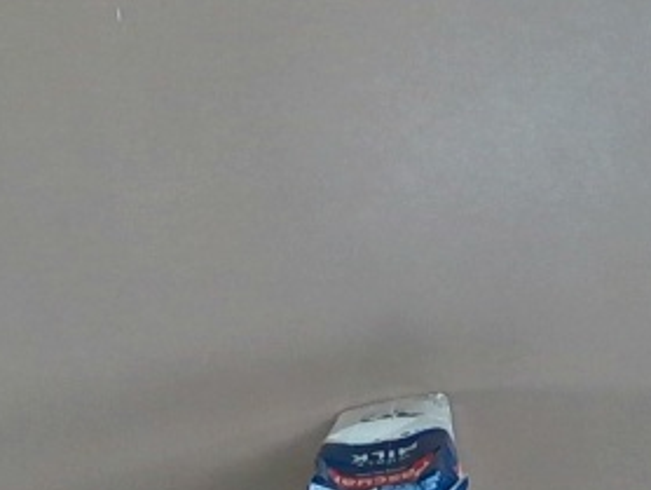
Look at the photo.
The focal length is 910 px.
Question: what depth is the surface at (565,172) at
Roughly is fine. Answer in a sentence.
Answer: I'd say 58 centimetres.

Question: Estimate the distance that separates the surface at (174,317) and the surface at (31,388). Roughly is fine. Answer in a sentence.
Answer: It's about 11 centimetres.

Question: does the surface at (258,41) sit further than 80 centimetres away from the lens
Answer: No

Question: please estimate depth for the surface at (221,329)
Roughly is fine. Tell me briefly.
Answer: Depth: 61 centimetres.

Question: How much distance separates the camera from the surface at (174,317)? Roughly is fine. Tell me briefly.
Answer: 61 centimetres from the camera.

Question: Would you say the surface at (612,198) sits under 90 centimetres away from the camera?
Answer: Yes

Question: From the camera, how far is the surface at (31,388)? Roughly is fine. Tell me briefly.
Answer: Roughly 62 centimetres.

